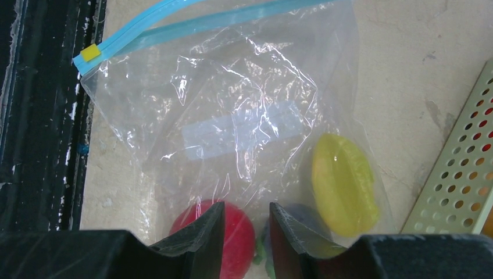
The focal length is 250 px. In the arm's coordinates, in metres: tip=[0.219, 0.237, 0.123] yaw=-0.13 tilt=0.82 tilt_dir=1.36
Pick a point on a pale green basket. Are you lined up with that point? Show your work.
Pale green basket: pixel (452, 207)
Spot straight below the gripper: (237, 187)
Gap right in the image ≈ 0.191 m
Gap up in the image ≈ -0.016 m
Image right, in the arm's axes = (cos(yaw), sin(yaw)) = (cos(-0.13), sin(-0.13)) = (0.992, -0.130)
Image up, in the arm's axes = (-sin(yaw), cos(yaw)) = (0.130, 0.992)
Move = gap right · image right + gap up · image up = 0.191 · (0.992, -0.130) + (-0.016) · (0.130, 0.992) = (0.187, -0.041) m
Target = tip + move = (0.219, 0.237) + (0.187, -0.041) = (0.406, 0.196) m
Distance to move = √(0.187² + (-0.041)²) = 0.191 m
Lined up (within 0.02 m)? 0.191 ≥ 0.02, so no
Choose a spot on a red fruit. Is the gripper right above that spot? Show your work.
Red fruit: pixel (238, 248)
Spot straight below the gripper: (237, 187)
Gap right in the image ≈ -0.003 m
Gap up in the image ≈ -0.042 m
Image right, in the arm's axes = (cos(yaw), sin(yaw)) = (cos(-0.13), sin(-0.13)) = (0.992, -0.130)
Image up, in the arm's axes = (-sin(yaw), cos(yaw)) = (0.130, 0.992)
Move = gap right · image right + gap up · image up = -0.003 · (0.992, -0.130) + (-0.042) · (0.130, 0.992) = (-0.008, -0.041) m
Target = tip + move = (0.219, 0.237) + (-0.008, -0.041) = (0.211, 0.196) m
Distance to move = √((-0.008)² + (-0.041)²) = 0.042 m
Lined up (within 0.02 m)? 0.042 ≥ 0.02, so no
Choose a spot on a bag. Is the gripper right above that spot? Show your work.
Bag: pixel (221, 88)
Spot straight below the gripper: (237, 187)
Gap right in the image ≈ -0.017 m
Gap up in the image ≈ 0.105 m
Image right, in the arm's axes = (cos(yaw), sin(yaw)) = (cos(-0.13), sin(-0.13)) = (0.992, -0.130)
Image up, in the arm's axes = (-sin(yaw), cos(yaw)) = (0.130, 0.992)
Move = gap right · image right + gap up · image up = -0.017 · (0.992, -0.130) + 0.105 · (0.130, 0.992) = (-0.003, 0.106) m
Target = tip + move = (0.219, 0.237) + (-0.003, 0.106) = (0.216, 0.343) m
Distance to move = √((-0.003)² + 0.106²) = 0.106 m
Lined up (within 0.02 m)? 0.106 ≥ 0.02, so no
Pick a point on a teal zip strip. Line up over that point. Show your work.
Teal zip strip: pixel (132, 39)
Spot straight below the gripper: (237, 187)
Gap right in the image ≈ -0.087 m
Gap up in the image ≈ 0.125 m
Image right, in the arm's axes = (cos(yaw), sin(yaw)) = (cos(-0.13), sin(-0.13)) = (0.992, -0.130)
Image up, in the arm's axes = (-sin(yaw), cos(yaw)) = (0.130, 0.992)
Move = gap right · image right + gap up · image up = -0.087 · (0.992, -0.130) + 0.125 · (0.130, 0.992) = (-0.070, 0.135) m
Target = tip + move = (0.219, 0.237) + (-0.070, 0.135) = (0.149, 0.372) m
Distance to move = √((-0.070)² + 0.135²) = 0.152 m
Lined up before the move (within 0.02 m)? 0.152 ≥ 0.02, so no
